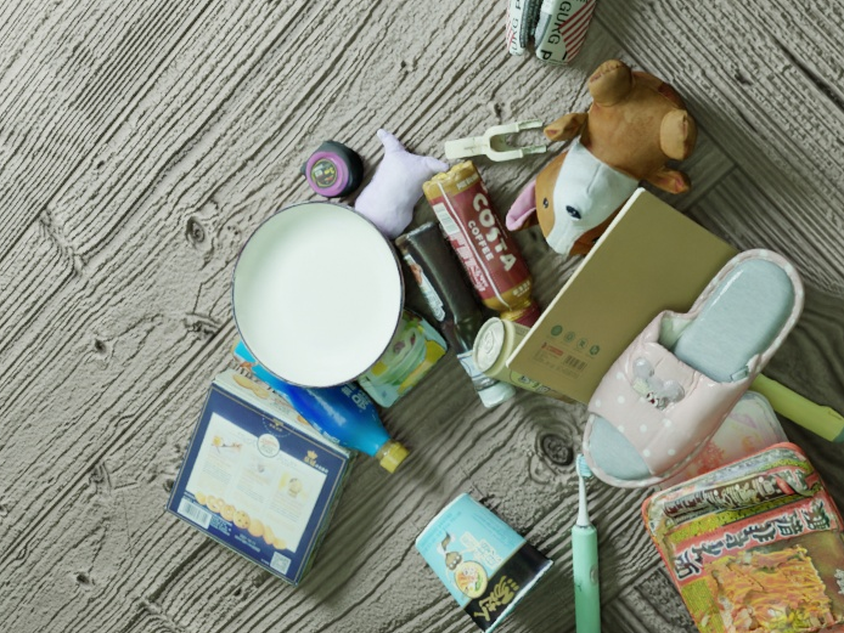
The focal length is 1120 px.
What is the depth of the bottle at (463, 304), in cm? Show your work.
Edge pixels: (411, 231), (503, 403)
Actual size ≈ 19.7 cm
Apparent size = √((503 − 411)² + (403 − 231)²) = 195 px
Distance from the camera = focal length × actual size ÷ apparent size = 1120 × 19.7 ÷ 195 = 113.1 cm
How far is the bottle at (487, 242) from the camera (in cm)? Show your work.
Edge pixels: (444, 171), (526, 325)
Actual size ≈ 17.3 cm
Apparent size = √((526 − 444)² + (325 − 171)²) = 174 px
Distance from the camera = focal length × actual size ÷ apparent size = 1120 × 17.3 ÷ 174 = 111.4 cm
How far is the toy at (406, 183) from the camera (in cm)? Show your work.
Edge pixels: (429, 156), (385, 235)
Actual size ≈ 9.3 cm
Apparent size = √((429 − 385)² + (235 − 156)²) = 90 px
Distance from the camera = focal length × actual size ÷ apparent size = 1120 × 9.3 ÷ 90 = 115.7 cm
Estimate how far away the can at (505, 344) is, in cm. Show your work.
Edge pixels: (475, 365), (567, 398)
Actual size ≈ 9.6 cm
Apparent size = √((567 − 475)² + (398 − 365)²) = 98 px
Distance from the camera = focal length × actual size ÷ apparent size = 1120 × 9.6 ÷ 98 = 109.7 cm
